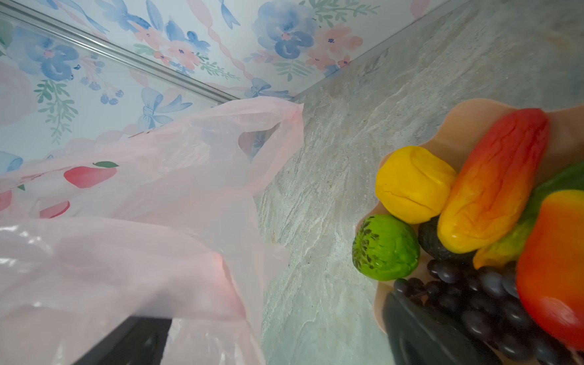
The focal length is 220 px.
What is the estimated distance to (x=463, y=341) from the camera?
0.185m

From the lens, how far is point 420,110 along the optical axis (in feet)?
1.123

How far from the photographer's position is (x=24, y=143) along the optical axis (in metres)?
0.536

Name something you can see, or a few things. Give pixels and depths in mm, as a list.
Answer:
- yellow fruit (414, 184): 227 mm
- peach scalloped dish (469, 122): 234 mm

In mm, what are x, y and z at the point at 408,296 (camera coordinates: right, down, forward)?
(124, 114, 249)

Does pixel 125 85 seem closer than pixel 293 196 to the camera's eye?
No

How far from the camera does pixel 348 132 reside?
1.524 ft

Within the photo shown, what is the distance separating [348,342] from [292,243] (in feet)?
0.755

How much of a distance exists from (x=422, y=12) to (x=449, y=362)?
480 millimetres

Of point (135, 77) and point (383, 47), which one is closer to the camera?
point (383, 47)

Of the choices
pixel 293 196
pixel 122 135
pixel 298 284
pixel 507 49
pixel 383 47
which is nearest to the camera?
pixel 507 49

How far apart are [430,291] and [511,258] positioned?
7.7 centimetres

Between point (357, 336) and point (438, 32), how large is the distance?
451mm

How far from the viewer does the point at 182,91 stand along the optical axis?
750 millimetres

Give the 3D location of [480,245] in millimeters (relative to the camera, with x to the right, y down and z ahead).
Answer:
(148, 46, 185)

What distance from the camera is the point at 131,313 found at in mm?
83

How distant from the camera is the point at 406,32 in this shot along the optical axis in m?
0.397

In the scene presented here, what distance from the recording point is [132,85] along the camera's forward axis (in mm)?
673
